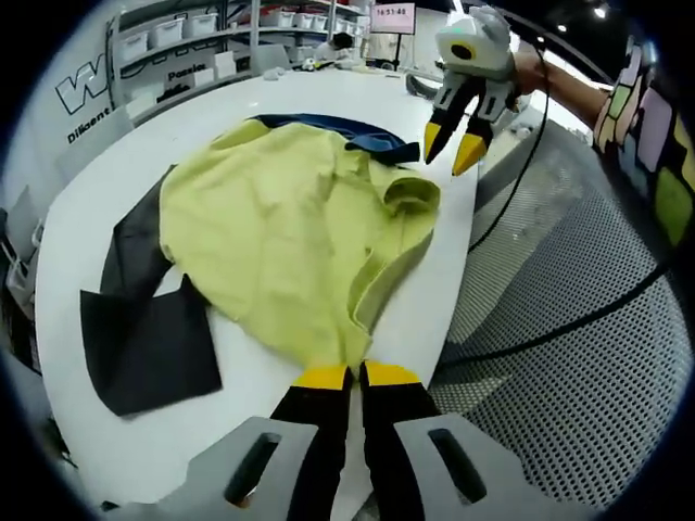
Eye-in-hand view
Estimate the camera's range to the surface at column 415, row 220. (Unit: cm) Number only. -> 22
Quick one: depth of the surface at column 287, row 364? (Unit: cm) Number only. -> 13
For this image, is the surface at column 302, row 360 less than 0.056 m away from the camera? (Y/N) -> N
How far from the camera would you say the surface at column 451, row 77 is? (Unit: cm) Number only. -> 19
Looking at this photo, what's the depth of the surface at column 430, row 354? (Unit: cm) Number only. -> 15
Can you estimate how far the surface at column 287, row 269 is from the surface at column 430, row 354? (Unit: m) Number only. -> 0.12
